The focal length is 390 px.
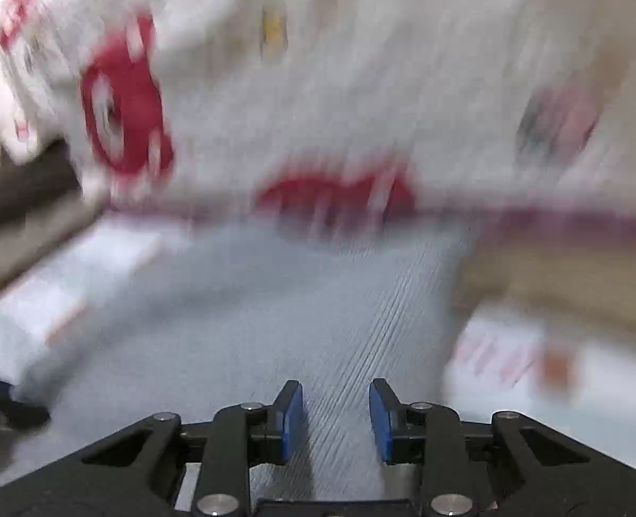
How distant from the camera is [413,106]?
0.354 m

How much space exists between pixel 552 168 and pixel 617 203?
0.071m

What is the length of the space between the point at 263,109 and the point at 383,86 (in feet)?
0.452

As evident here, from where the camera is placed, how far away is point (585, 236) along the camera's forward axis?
1.033 ft

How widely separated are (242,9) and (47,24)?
0.490 m

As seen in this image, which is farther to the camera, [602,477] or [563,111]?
[563,111]

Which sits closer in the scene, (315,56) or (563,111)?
(563,111)

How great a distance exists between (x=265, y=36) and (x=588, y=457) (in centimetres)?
44.5

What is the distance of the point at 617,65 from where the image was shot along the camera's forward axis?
247mm

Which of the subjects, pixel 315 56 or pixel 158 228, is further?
pixel 158 228

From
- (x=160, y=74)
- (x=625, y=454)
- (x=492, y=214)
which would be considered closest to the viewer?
(x=625, y=454)

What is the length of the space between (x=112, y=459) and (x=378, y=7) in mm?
396

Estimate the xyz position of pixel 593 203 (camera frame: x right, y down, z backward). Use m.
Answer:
(0.252, -0.058, -0.302)

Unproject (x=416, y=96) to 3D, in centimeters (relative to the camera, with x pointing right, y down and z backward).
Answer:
(9.1, -15.5, -34.9)

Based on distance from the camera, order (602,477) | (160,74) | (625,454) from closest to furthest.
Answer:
1. (602,477)
2. (625,454)
3. (160,74)

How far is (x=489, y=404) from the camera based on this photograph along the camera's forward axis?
267mm

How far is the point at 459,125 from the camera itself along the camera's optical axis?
34.2 cm

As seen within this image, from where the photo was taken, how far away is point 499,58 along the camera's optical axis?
299 mm

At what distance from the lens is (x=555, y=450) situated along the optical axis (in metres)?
0.069

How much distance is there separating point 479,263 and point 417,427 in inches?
13.00

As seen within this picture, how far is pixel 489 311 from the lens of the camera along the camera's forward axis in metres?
0.348

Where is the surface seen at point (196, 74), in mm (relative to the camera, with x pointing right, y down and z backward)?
(-147, -228, -435)

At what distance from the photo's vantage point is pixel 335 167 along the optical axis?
41.5cm
